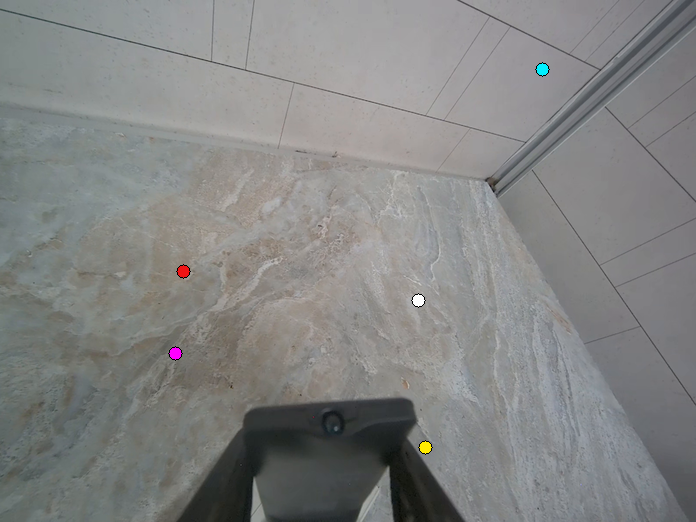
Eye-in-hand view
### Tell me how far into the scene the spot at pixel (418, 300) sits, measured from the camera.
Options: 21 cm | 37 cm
37 cm

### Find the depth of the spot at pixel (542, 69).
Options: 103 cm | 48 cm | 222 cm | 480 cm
48 cm

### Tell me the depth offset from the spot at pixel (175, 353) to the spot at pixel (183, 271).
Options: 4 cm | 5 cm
4 cm

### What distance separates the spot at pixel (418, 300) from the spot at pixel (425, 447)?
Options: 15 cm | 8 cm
15 cm

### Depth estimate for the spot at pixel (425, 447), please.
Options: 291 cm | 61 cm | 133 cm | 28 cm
28 cm

